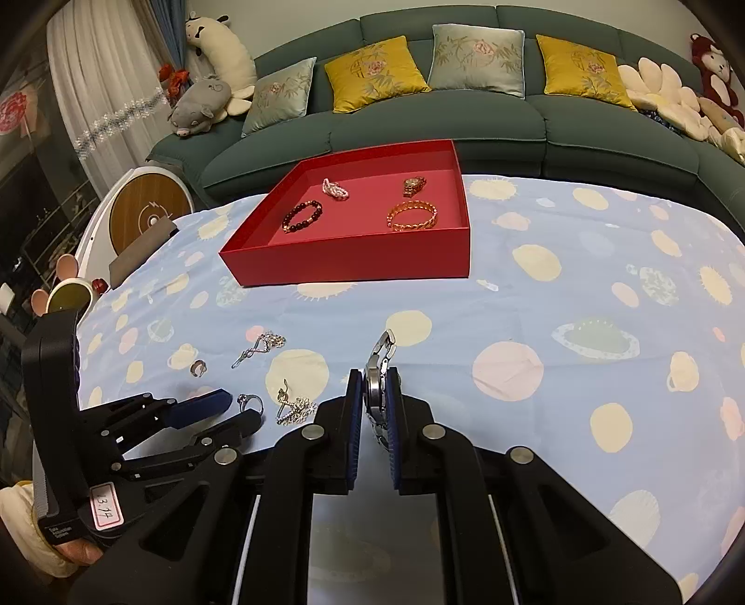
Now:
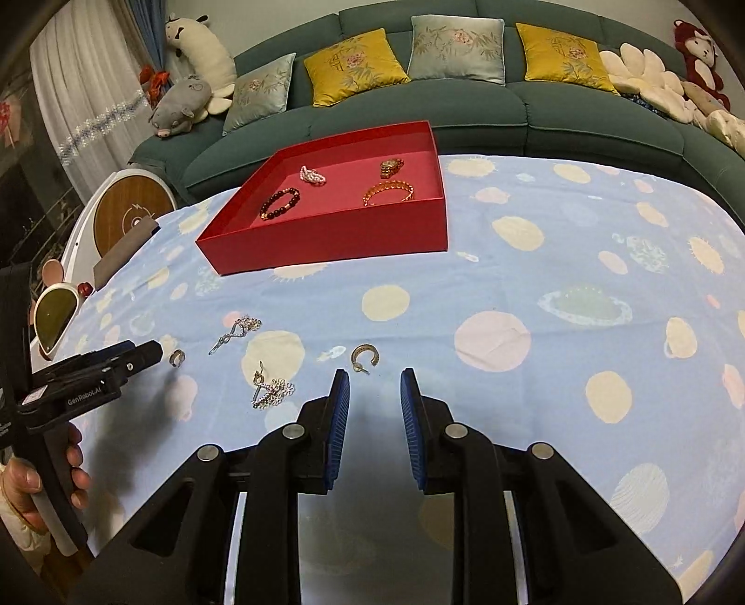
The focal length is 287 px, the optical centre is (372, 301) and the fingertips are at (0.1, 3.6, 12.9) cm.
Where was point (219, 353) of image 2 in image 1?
[242, 367]
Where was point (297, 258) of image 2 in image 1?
[320, 276]
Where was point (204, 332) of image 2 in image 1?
[226, 344]
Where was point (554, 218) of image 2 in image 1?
[572, 248]
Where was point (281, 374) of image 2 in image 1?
[306, 393]
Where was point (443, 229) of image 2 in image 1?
[466, 257]
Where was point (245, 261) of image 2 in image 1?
[268, 275]
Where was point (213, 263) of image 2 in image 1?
[235, 274]
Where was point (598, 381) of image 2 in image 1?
[602, 413]
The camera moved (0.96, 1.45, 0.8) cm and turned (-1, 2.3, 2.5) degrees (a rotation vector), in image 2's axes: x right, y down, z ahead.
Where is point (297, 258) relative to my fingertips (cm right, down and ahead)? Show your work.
Same point in image 1: (320, 276)
Lens distortion: too large to triangulate
Depth ≈ 25.2 cm
Right of the camera ≈ -6.9 cm
Down from the camera ≈ -3.9 cm
From the fingertips = (right, down, depth) − fingertips = (-6.9, -3.9, 25.2) − (0.1, 3.6, 12.9) = (-7.0, -7.5, 12.3) cm
Between the fingers? no
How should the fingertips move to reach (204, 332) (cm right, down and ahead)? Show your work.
Same point in image 1: (226, 344)
Lens distortion: too large to triangulate
Depth ≈ 23.2 cm
Right of the camera ≈ -15.6 cm
Down from the camera ≈ 2.8 cm
From the fingertips = (right, down, depth) − fingertips = (-15.6, 2.8, 23.2) − (0.1, 3.6, 12.9) = (-15.7, -0.8, 10.3) cm
Between the fingers? no
